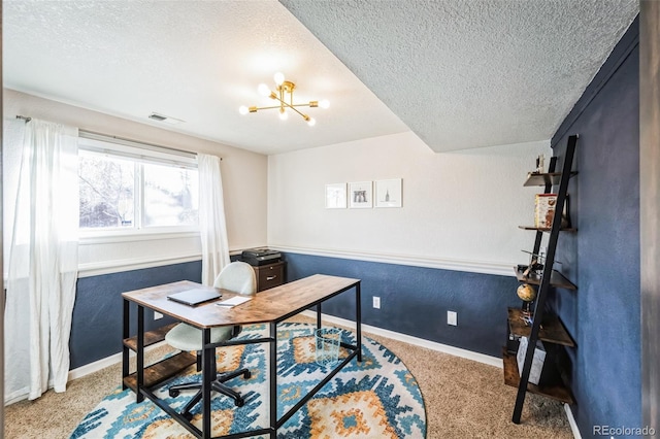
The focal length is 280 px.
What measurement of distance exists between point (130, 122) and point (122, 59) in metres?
1.27

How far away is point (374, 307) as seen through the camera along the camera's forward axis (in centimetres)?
330

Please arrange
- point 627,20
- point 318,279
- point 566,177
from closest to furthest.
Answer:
point 627,20, point 566,177, point 318,279

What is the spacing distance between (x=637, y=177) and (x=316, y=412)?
85.2 inches

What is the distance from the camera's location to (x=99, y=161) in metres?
2.70

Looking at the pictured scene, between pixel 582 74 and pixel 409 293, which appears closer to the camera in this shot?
pixel 582 74

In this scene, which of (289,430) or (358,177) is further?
(358,177)

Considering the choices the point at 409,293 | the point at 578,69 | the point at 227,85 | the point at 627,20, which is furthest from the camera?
the point at 409,293

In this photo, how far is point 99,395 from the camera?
85.7 inches

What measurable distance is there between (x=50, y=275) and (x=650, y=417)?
10.9ft

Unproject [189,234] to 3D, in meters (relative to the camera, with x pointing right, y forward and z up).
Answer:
(-1.64, 3.32, -0.17)

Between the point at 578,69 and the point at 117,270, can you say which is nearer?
the point at 578,69

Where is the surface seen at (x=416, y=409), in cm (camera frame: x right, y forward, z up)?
(61, 201, -134)

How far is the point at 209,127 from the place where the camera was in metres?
3.03

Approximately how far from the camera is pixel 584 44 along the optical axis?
3.86 ft

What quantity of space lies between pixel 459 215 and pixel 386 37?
2149 millimetres

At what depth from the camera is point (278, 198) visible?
4.27m

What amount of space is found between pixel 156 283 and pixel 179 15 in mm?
2532

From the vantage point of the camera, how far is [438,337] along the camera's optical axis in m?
2.91

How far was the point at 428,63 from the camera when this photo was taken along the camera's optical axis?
1.35 meters

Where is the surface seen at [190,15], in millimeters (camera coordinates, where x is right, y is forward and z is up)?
(-686, 1397, 1000)

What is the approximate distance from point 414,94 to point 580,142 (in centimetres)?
106

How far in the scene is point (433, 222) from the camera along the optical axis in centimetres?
303
